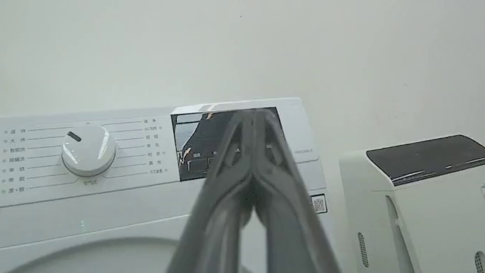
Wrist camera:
Looking at the dial, how wide is it? In inches, please. Leave out the unit.
2.3

What's the z-distance of the dial from the camera? In inches, please. Leave out the unit.
15.9

